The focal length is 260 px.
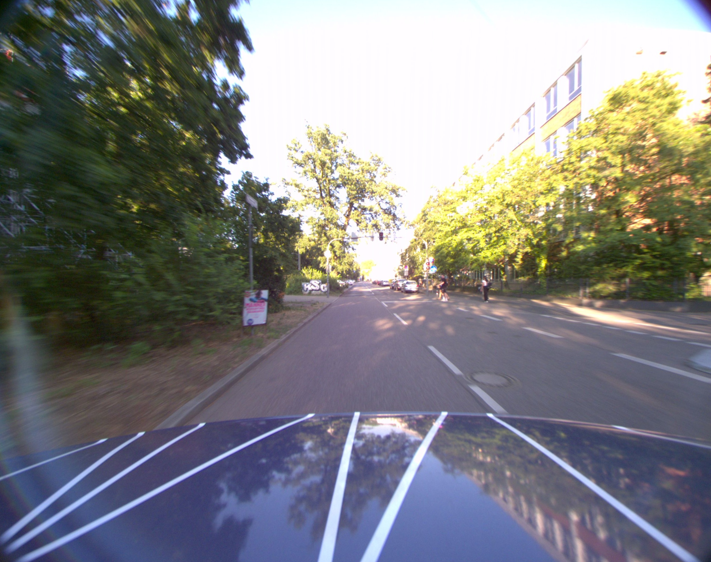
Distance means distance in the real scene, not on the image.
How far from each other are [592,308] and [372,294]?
18.3m

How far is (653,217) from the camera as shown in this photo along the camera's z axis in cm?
1117

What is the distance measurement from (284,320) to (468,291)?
879 inches

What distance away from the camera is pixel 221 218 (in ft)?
22.9

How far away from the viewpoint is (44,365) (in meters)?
4.21

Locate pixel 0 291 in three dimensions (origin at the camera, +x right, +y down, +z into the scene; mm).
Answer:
(-4257, 130, 3130)

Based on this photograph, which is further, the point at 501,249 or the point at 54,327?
the point at 501,249

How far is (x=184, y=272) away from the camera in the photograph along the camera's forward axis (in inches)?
189

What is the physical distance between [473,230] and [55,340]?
24311mm

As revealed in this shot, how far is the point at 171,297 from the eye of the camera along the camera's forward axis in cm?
476

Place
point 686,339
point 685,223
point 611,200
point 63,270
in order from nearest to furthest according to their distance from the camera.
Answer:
point 63,270 → point 686,339 → point 685,223 → point 611,200

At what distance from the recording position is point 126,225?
4.03 meters

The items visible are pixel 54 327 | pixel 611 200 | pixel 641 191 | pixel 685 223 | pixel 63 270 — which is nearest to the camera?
pixel 63 270

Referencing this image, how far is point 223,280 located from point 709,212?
1846cm

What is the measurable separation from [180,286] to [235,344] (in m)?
1.93

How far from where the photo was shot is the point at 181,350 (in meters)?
5.09

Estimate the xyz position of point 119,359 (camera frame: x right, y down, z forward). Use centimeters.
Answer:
(-425, 141, 467)

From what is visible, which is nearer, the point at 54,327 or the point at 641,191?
the point at 54,327

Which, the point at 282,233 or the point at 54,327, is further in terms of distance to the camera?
the point at 282,233

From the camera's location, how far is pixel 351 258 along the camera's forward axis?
33552mm

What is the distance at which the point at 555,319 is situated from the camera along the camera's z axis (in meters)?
10.5

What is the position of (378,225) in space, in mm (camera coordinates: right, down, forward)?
(3095, -7355, 34122)

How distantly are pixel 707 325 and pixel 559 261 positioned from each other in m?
9.94
